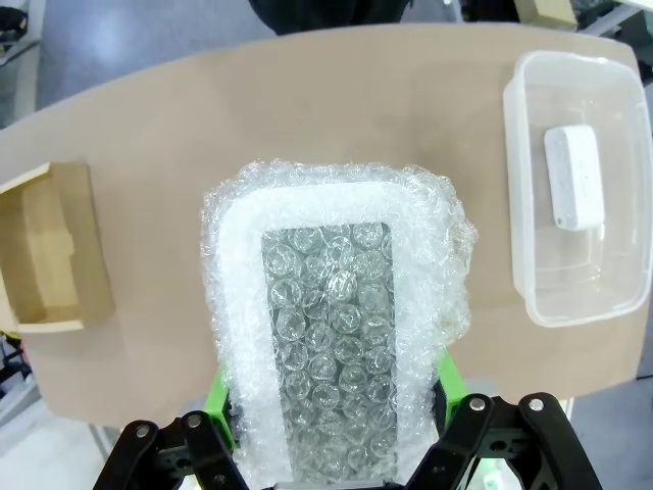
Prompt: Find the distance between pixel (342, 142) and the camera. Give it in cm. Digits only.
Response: 46.6

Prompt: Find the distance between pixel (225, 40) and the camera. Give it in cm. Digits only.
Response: 131.4

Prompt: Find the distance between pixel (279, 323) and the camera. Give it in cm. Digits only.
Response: 10.7

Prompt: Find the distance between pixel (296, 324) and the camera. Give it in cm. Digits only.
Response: 10.8

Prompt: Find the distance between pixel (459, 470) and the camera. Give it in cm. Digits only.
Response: 7.4

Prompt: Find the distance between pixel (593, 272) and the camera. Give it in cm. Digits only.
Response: 46.8

